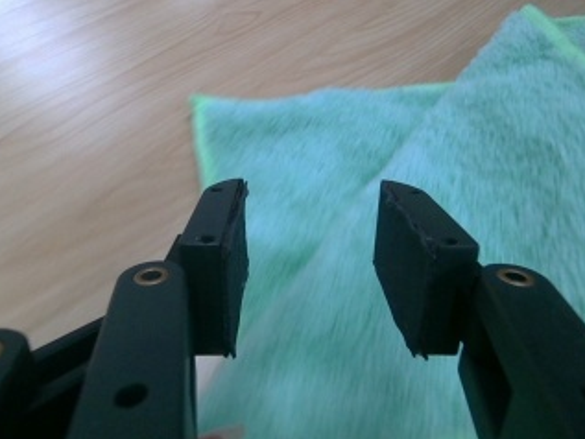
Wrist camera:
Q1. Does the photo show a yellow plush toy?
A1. No.

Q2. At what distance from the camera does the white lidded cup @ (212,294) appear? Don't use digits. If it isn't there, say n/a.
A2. n/a

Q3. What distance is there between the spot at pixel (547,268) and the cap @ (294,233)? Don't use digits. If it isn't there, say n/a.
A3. n/a

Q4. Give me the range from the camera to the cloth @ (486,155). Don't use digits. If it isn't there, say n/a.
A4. Sixteen centimetres.

